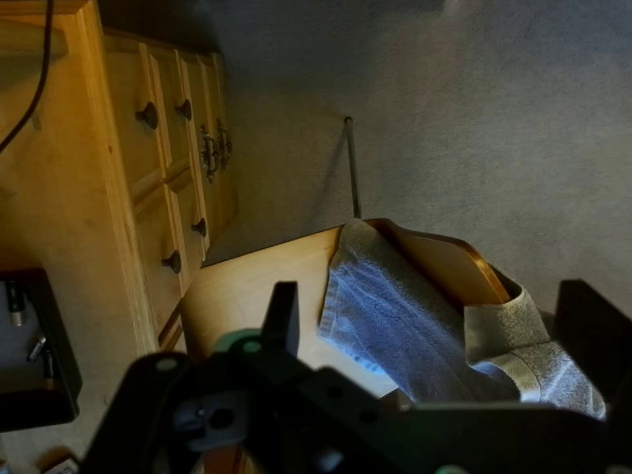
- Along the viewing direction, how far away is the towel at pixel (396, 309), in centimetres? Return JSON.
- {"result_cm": 76.3}
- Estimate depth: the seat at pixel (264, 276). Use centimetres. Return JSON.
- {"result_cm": 90.3}
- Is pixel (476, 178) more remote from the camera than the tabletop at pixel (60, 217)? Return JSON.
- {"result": true}
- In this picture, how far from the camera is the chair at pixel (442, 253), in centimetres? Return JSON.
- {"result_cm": 55.7}
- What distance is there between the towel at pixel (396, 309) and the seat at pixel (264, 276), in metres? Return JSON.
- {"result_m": 0.267}
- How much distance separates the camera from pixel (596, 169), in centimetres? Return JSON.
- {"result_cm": 120.5}
